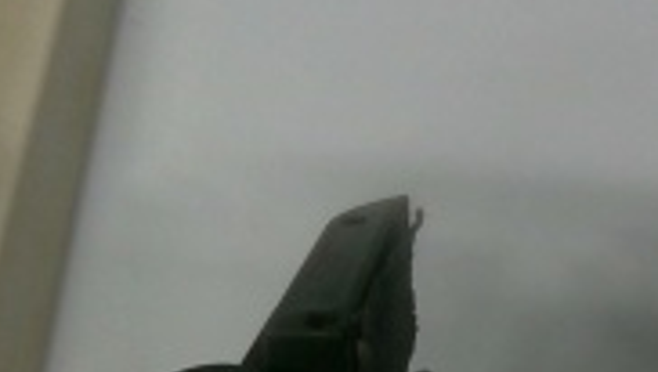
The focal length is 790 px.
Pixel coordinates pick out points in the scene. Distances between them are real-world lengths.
Q: How much distance lies between the spot at pixel (74, 149) and the spot at pixel (432, 146), point to point? Tell me briefly.
A: My estimate is 7.9 cm.
Q: Estimate how far the spot at pixel (507, 254) lies from the spot at pixel (124, 265) in the physical scene. Tell me briefly.
A: They're about 7.7 cm apart.
Q: depth of the spot at pixel (182, 189)
Tell me briefly.
A: Roughly 17.2 cm from the viewpoint.
Q: How far is the spot at pixel (182, 189) located from the spot at pixel (164, 269)? Tell me briefly.
A: roughly 1.8 cm
